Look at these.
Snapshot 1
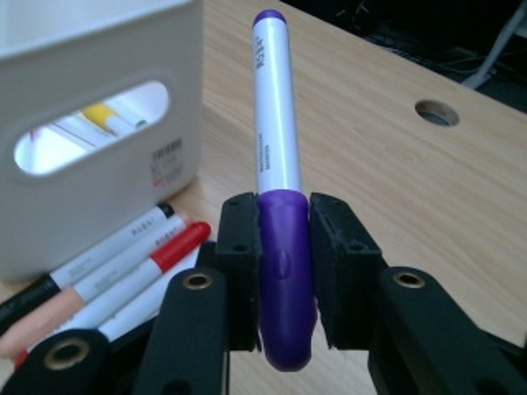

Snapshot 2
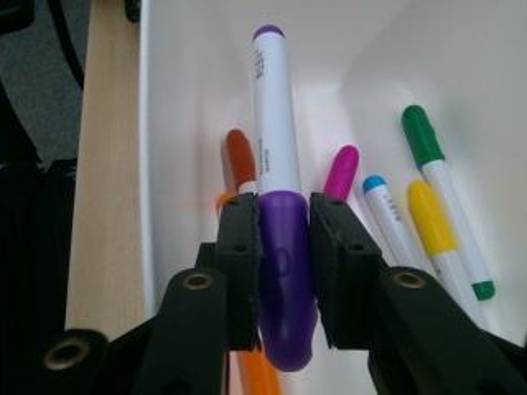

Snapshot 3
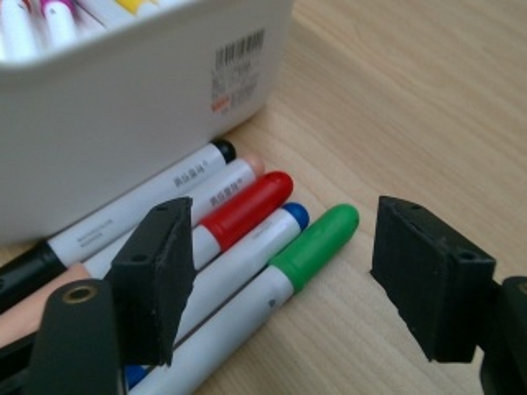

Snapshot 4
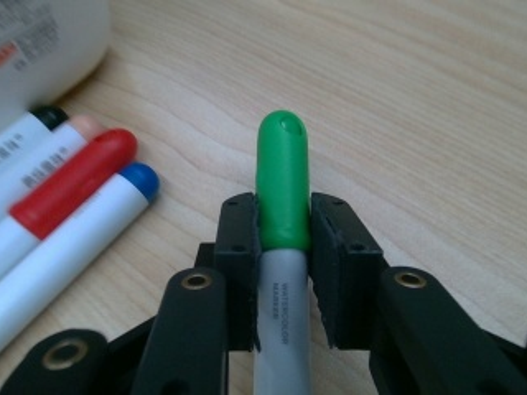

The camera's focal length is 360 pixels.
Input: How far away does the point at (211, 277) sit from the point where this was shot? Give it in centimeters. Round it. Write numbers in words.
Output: seven centimetres
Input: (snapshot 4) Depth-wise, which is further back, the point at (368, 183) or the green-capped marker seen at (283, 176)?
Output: the point at (368, 183)
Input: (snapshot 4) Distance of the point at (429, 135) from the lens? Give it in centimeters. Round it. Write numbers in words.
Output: fifteen centimetres
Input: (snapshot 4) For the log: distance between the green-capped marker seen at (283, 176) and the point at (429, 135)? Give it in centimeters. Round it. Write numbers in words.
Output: eight centimetres
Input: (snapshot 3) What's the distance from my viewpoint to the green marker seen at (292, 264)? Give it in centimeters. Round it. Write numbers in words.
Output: fourteen centimetres
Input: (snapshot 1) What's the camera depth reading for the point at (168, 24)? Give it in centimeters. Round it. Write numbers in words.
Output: seventeen centimetres
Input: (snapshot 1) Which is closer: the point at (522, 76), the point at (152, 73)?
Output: the point at (152, 73)
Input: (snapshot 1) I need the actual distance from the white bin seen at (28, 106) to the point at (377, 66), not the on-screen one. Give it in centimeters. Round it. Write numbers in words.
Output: forty-two centimetres
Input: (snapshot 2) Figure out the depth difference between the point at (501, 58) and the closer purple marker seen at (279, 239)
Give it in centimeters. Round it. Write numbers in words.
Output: eleven centimetres
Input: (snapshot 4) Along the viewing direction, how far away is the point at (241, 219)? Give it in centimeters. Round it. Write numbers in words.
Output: eight centimetres
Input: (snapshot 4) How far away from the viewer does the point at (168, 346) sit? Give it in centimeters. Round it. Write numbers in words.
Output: five centimetres
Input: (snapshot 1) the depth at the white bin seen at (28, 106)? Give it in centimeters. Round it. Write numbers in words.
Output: fourteen centimetres
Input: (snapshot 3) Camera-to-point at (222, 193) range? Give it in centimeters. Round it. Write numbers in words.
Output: sixteen centimetres
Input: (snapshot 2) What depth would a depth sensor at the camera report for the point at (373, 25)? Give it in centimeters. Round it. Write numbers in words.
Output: twenty-three centimetres
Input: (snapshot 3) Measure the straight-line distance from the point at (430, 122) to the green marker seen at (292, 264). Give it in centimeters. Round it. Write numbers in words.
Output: thirteen centimetres
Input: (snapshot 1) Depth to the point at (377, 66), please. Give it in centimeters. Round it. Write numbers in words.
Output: forty-six centimetres
